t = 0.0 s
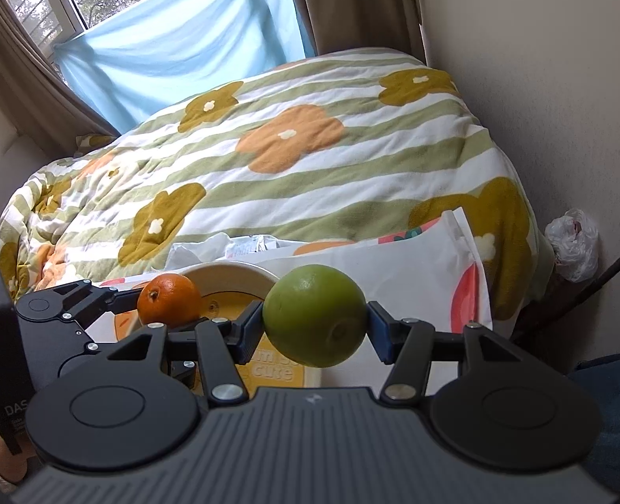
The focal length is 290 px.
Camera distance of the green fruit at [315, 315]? I'd estimate 4.5 in.
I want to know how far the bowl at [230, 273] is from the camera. About 10.4 in.
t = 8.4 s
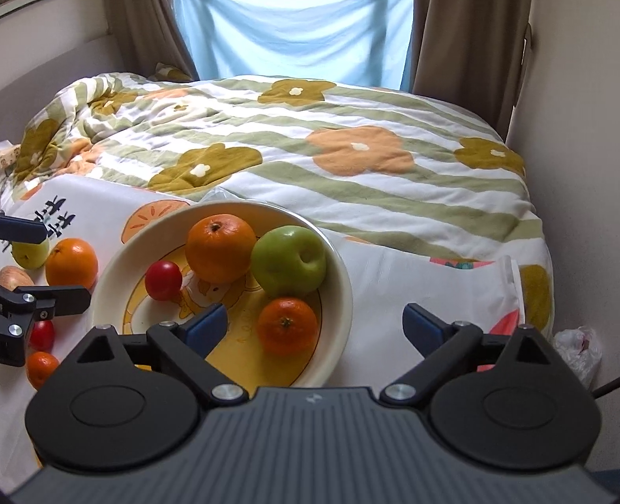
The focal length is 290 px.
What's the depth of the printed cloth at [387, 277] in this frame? 9.7 in from the camera.
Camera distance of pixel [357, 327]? Depth: 8.5 in.
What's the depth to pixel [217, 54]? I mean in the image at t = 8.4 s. Somewhere near 52.2 in.
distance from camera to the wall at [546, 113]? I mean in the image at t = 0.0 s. Around 18.3 in.
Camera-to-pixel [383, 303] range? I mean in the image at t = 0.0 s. 9.4 in or so.
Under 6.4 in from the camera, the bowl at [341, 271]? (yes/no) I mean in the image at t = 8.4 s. no
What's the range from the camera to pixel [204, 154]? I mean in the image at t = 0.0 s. Looks like 30.9 in.
